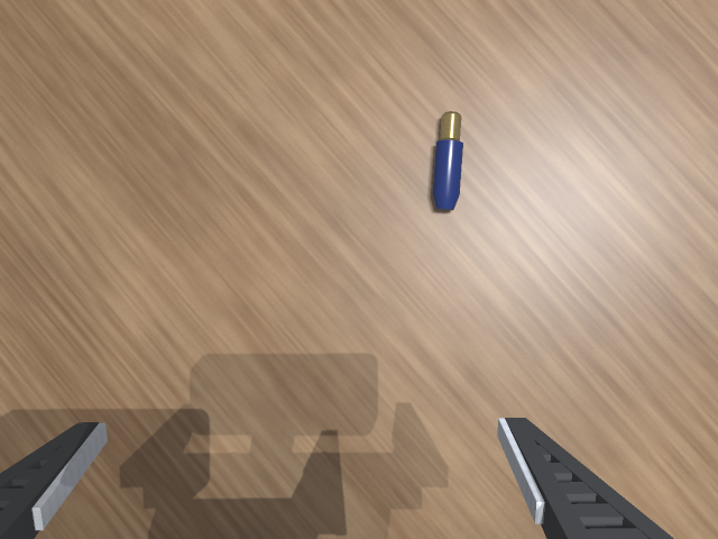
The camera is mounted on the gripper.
### depth of the spot at pixel (220,87)
(in cm)
32.2 cm

### How much distance separates the camera from the plug located at (448,163)? (in cm)
29.8 cm

### Report the depth value at the spot at pixel (671,217). (in cm)
30.0 cm

### The spot at pixel (559,301): more than 10 cm from the lens or not? Reply YES or NO.
YES

### Compute the depth of the spot at pixel (268,200) in camera coordinates. (in cm)
31.9 cm

